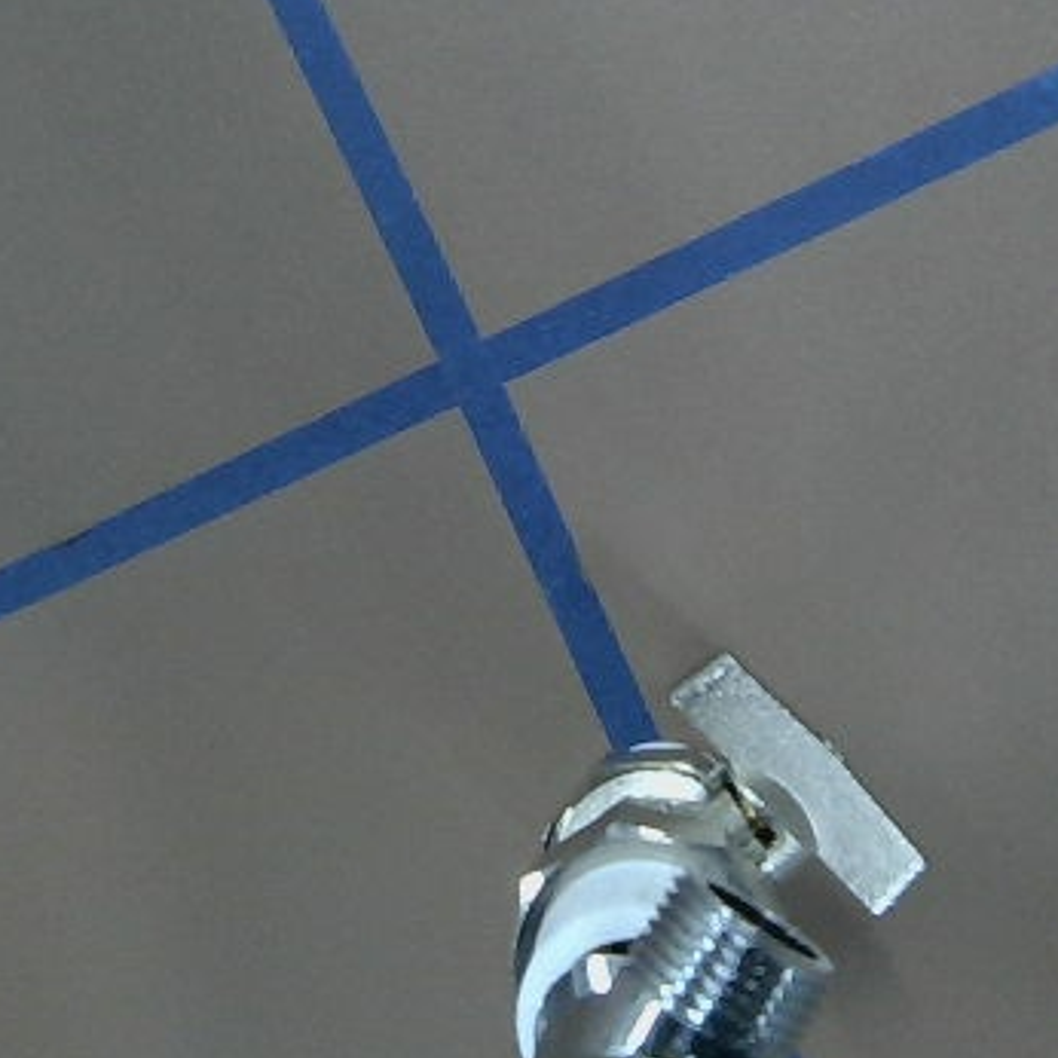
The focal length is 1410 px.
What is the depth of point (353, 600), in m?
0.296
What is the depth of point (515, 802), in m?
0.291
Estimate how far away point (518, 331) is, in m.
0.289
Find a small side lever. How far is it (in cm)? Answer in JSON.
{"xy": [799, 781], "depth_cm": 23.2}
